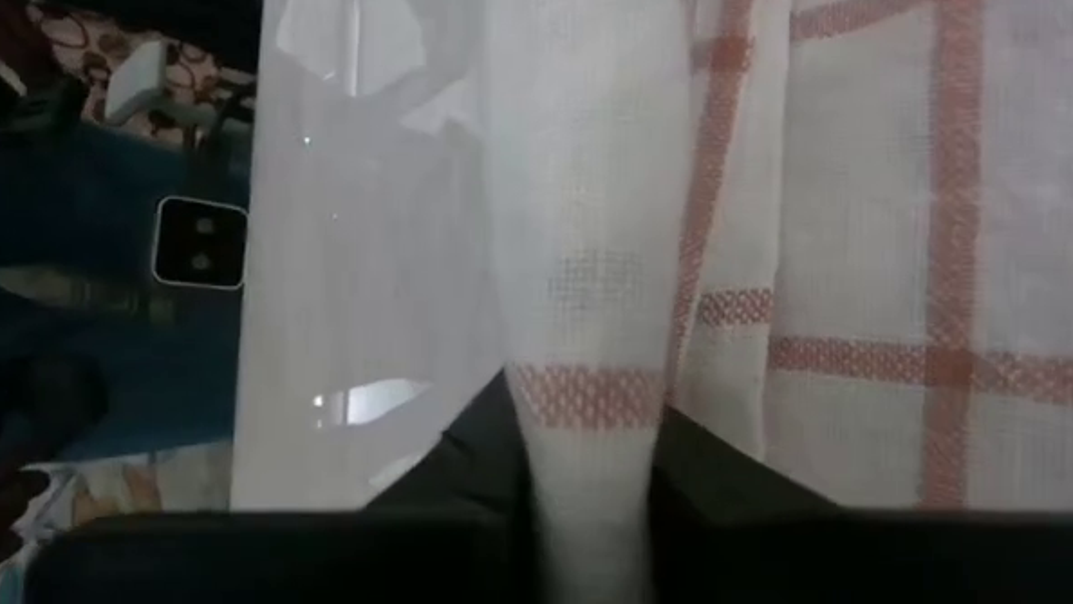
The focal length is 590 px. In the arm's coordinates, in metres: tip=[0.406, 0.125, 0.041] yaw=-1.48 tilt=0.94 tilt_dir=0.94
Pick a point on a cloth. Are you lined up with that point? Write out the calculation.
Cloth: at (783, 152)
Where the gripper would land if lowered straight down: (663, 385)
Offset right in the picture ≈ 0.033 m
Offset up in the picture ≈ 0.044 m
Picture right, in the arm's axes = (cos(yaw), sin(yaw)) = (cos(-1.48), sin(-1.48)) = (0.091, -0.996)
Picture up, in the arm's axes = (-sin(yaw), cos(yaw)) = (0.996, 0.091)
Move = offset right × picture right + offset up × picture up = 0.033 × (0.091, -0.996) + 0.044 × (0.996, 0.091) = (0.047, -0.029) m
Goal = tip + move = (0.406, 0.125) + (0.047, -0.029) = (0.453, 0.096) m
Distance to move = √(0.047² + (-0.029)²) = 0.055 m
Lined up (within 0.02 m)? 0.055 ≥ 0.02, so no
